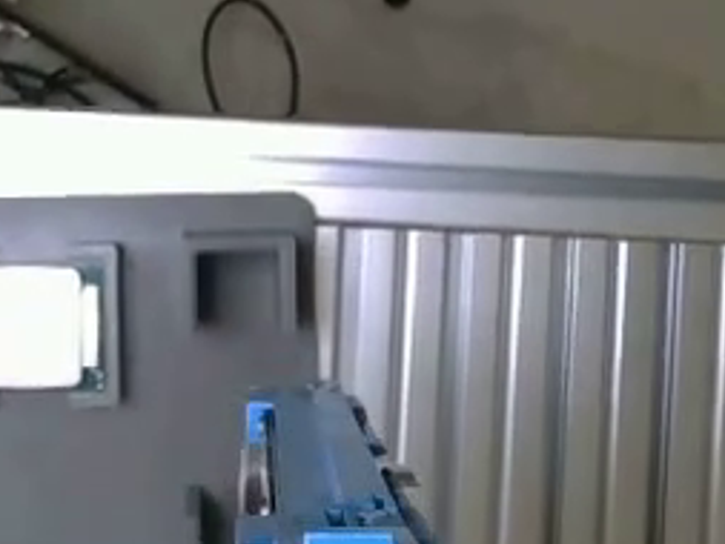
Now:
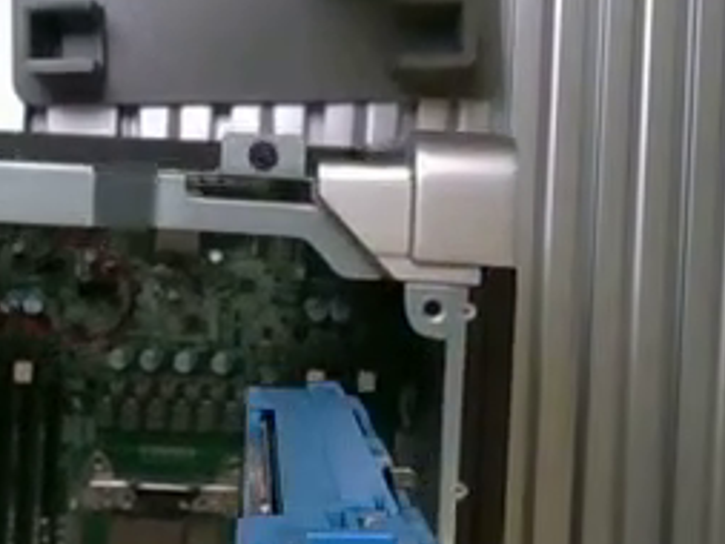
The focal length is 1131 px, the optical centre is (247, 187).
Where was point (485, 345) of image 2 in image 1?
out of view
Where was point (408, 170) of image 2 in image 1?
out of view
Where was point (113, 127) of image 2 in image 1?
out of view
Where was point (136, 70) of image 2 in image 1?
out of view
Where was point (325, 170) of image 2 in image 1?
out of view
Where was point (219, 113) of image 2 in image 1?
out of view
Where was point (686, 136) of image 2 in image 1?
out of view
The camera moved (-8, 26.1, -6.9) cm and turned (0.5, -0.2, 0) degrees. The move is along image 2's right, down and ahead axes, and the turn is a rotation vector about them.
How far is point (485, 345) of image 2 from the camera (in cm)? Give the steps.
Match in image 1: out of view, so can't triangulate
Depth: about 31.3 cm
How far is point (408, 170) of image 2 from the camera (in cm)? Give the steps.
Match in image 1: out of view, so can't triangulate
Depth: about 31.8 cm
